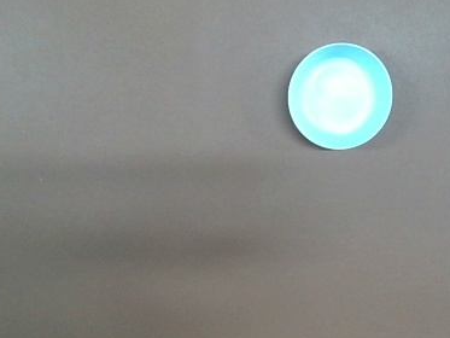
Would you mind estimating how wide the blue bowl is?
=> Approx. 12.0 centimetres.
